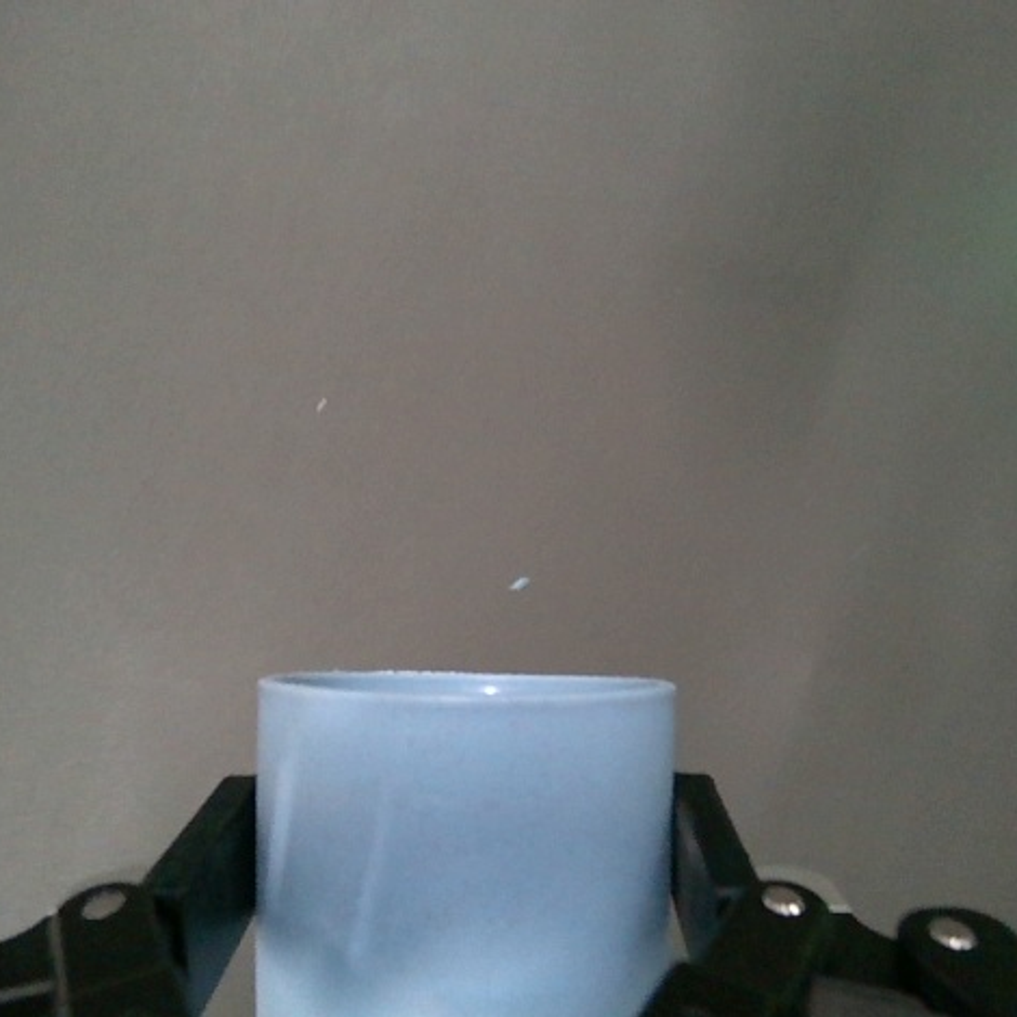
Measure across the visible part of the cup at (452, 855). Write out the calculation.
True span ≈ 6.4 cm
Edge pixels: (258, 855), (669, 855)
Span in the image = 669 - 258 = 411 px
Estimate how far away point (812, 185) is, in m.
0.501
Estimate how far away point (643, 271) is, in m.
0.497
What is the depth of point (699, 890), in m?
0.127
